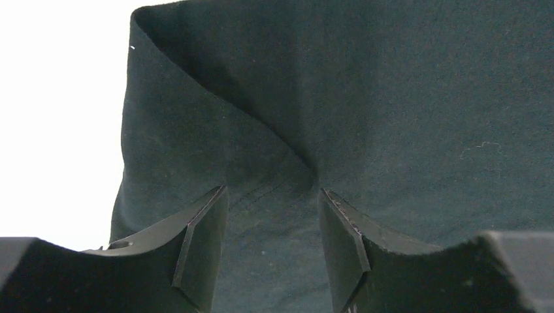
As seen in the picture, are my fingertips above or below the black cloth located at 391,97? Below
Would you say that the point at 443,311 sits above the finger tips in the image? No
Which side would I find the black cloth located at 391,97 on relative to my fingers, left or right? Right
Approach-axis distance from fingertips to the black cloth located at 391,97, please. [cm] 2.6 cm
